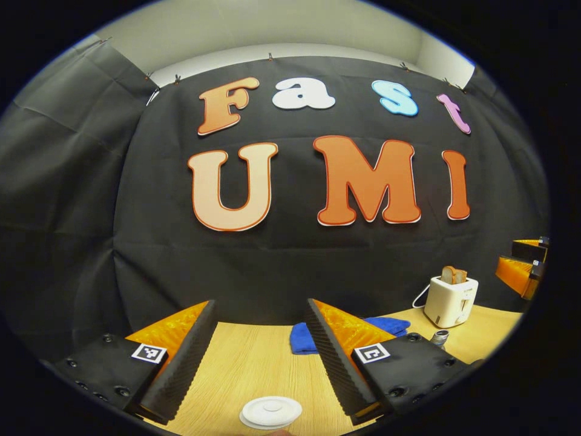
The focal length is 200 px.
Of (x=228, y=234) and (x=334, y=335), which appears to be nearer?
(x=334, y=335)

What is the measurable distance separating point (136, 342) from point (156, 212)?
0.666m

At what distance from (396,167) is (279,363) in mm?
728

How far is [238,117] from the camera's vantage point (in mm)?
638

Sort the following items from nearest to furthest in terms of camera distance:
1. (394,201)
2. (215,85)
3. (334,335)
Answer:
(334,335) → (394,201) → (215,85)

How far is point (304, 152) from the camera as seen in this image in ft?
1.952

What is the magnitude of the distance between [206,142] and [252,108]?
24.2cm

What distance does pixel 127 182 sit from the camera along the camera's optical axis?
1.786 ft

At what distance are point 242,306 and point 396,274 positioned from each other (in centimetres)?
53.7

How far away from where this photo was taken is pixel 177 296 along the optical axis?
565 mm

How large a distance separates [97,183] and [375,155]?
968 millimetres

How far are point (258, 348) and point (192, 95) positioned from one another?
114.9cm

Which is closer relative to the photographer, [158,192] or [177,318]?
[177,318]

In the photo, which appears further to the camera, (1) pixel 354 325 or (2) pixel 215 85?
(2) pixel 215 85

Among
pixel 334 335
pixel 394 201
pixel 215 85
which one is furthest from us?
pixel 215 85

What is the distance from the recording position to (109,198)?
0.481m

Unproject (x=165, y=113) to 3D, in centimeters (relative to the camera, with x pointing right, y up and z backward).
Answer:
(-52.8, 54.4, -61.1)

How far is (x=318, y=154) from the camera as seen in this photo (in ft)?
1.934

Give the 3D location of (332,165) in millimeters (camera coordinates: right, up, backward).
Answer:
(135, 186, -576)

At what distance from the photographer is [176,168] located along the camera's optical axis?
0.606 meters

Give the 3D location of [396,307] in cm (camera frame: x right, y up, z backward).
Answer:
(41.4, -36.5, -57.4)

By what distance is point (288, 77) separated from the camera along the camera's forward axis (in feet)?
2.135

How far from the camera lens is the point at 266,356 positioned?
396 mm
